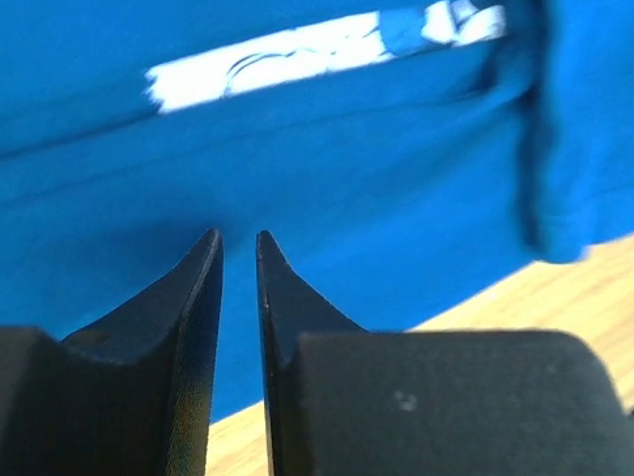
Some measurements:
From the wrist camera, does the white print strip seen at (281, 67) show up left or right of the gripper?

right

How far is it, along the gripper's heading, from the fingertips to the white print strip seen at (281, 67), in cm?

4.7 cm

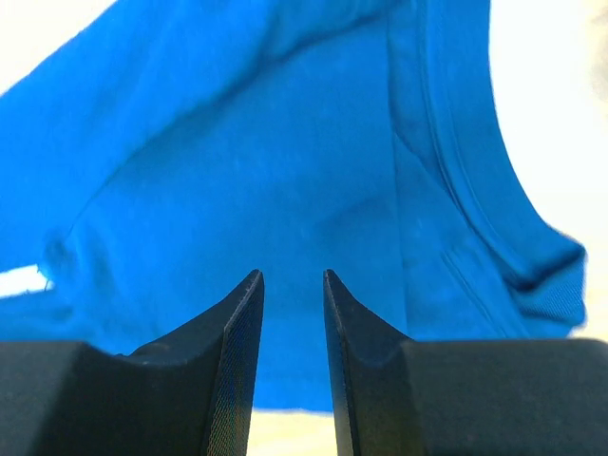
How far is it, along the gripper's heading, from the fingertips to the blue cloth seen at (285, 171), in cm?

5.3 cm

